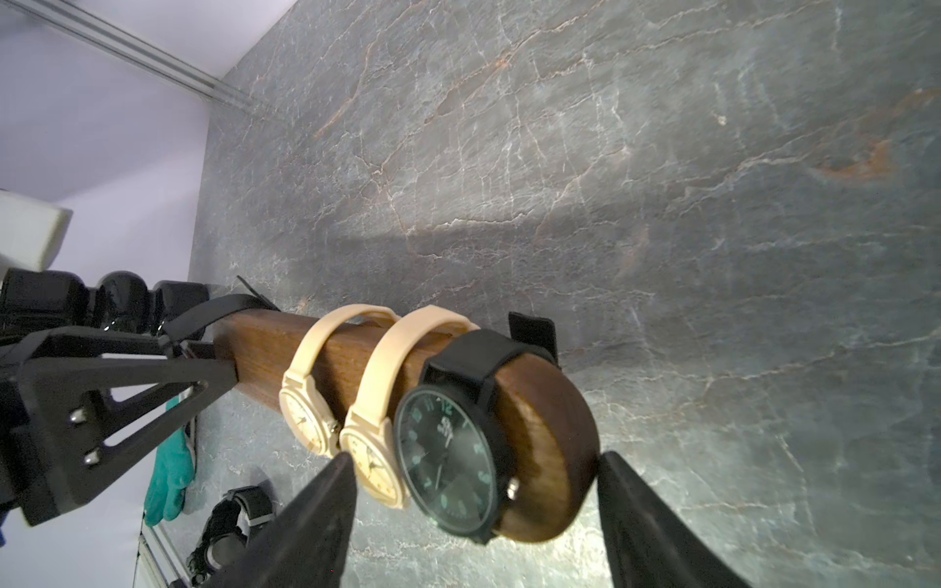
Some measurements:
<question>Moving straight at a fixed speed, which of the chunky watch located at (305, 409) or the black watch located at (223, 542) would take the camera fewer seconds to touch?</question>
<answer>the chunky watch</answer>
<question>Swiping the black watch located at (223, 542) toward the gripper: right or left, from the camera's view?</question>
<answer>right</answer>
